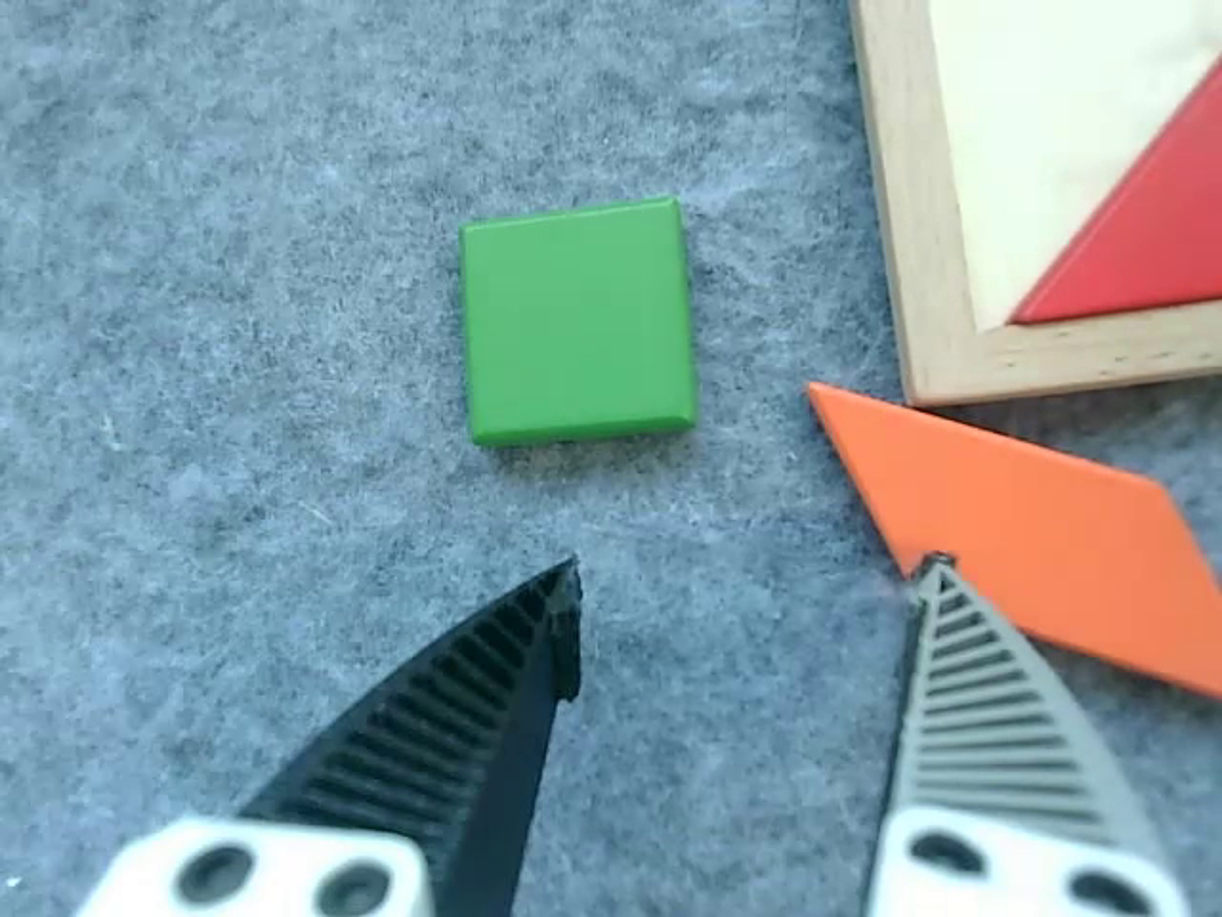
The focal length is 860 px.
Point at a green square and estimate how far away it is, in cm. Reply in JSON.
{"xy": [577, 318], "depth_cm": 12.9}
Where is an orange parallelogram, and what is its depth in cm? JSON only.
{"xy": [1041, 545], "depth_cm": 11.7}
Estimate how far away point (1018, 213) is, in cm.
12.6
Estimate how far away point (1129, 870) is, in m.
0.074
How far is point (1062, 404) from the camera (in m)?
0.127
